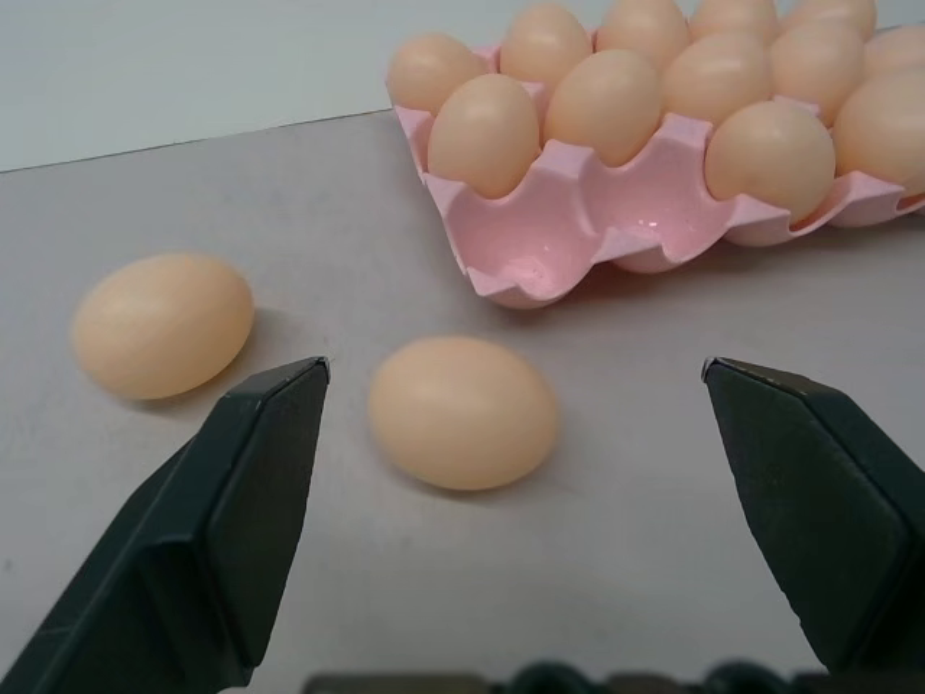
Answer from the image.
How wide must the gripper open to fit around the egg at (x=168, y=318), in mm?
48 millimeters.
